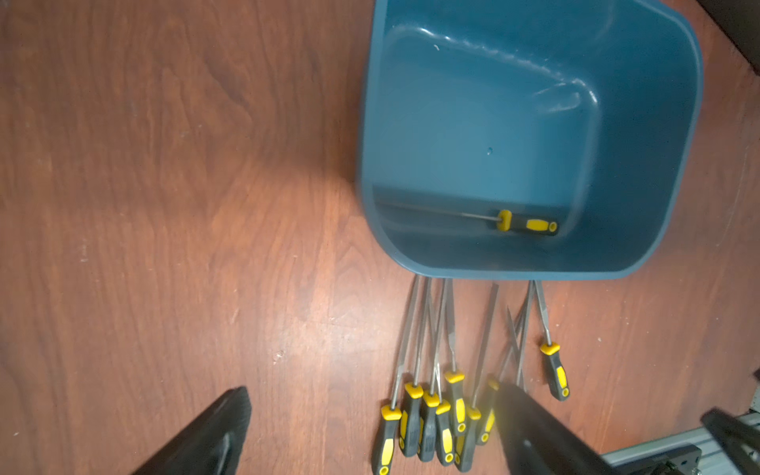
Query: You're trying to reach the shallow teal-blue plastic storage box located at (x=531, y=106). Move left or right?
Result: It's right for the shallow teal-blue plastic storage box located at (x=531, y=106).
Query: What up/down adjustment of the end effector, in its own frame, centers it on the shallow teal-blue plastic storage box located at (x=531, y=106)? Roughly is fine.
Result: The gripper's vertical error to the shallow teal-blue plastic storage box located at (x=531, y=106), expressed in its own frame, is 8 cm up.
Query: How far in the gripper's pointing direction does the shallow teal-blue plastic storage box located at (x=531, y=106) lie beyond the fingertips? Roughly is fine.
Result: 19 cm from the fingertips.
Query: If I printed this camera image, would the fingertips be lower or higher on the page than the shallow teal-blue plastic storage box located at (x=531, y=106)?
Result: The fingertips are lower in the camera image.
